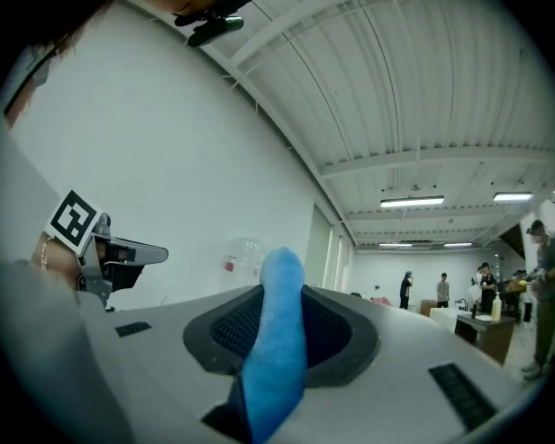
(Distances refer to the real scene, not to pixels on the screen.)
So how far is the spot at 366,236 from the spot at 360,210? Use a full sentence.
A string stretched from the spot at 366,236 to the spot at 360,210 would measure 154.5 cm.
Which lies at a shorter distance from the camera: the spot at 206,249 or the spot at 360,210? Use a full sentence.
From the camera's viewpoint, the closer of the spot at 206,249 and the spot at 360,210 is the spot at 206,249.
Between the spot at 163,237 and the spot at 366,236, which is nearer the lens? Use a full sentence.
Checking the spot at 366,236 against the spot at 163,237, the one with less depth is the spot at 163,237.
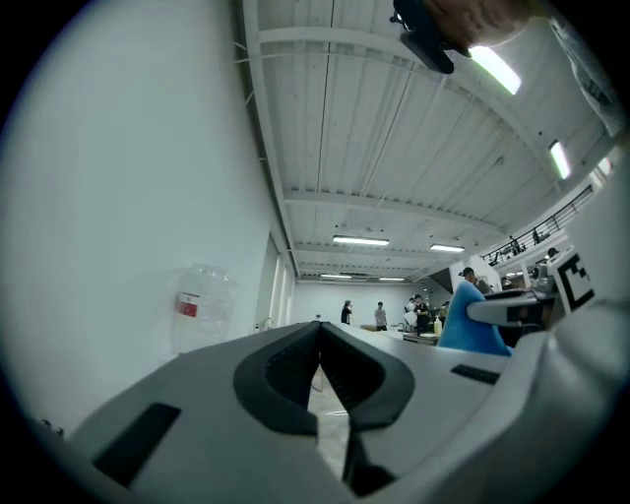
So how far is the spot at 365,321 from the spot at 418,220? Use a full sentence.
A string stretched from the spot at 365,321 to the spot at 418,220 would measure 340.9 cm.
Which lies at a shorter distance from the camera: the spot at 371,278 or the spot at 281,208? Use a full sentence.
From the camera's viewpoint, the closer of the spot at 371,278 and the spot at 281,208 is the spot at 281,208.
Between the spot at 298,301 and the spot at 418,220, which is nearer the lens? Use a full sentence.
Checking the spot at 418,220 against the spot at 298,301, the one with less depth is the spot at 418,220.
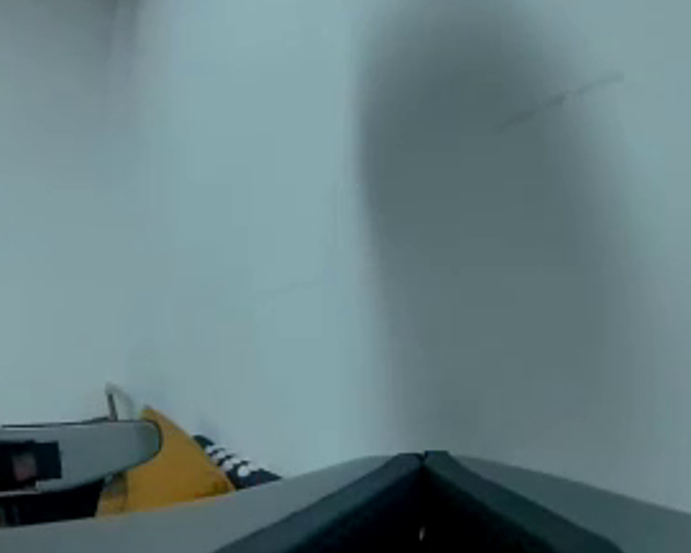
So how far is the spot at 410,403 from the spot at 615,446? Use a full sentence.
A string stretched from the spot at 410,403 to the spot at 615,446 would measure 19.5 cm.
Which lies at a shorter distance from the camera: the spot at 121,326 or the spot at 615,446? Use a full sentence.
From the camera's viewpoint, the closer of the spot at 121,326 and the spot at 615,446 is the spot at 615,446.
Between the spot at 410,403 and the spot at 479,344, which is nearer the lens? Use a full sentence.
Checking the spot at 479,344 against the spot at 410,403, the one with less depth is the spot at 479,344.
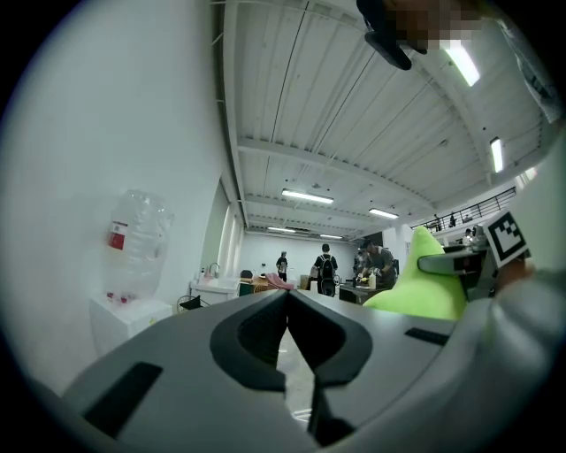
So how far is the spot at 191,203 from the spot at 401,181? Use a full sentence.
A string stretched from the spot at 191,203 to the spot at 401,181 would measure 379.0 cm.
Which lies at a shorter distance from the camera: the spot at 317,105 or the spot at 354,180? Use a full sentence.
From the camera's viewpoint, the closer of the spot at 317,105 and the spot at 354,180 is the spot at 317,105.
Between the spot at 269,134 and the spot at 191,203, which is nearer the lens? Use a full sentence.
Checking the spot at 191,203 against the spot at 269,134, the one with less depth is the spot at 191,203.
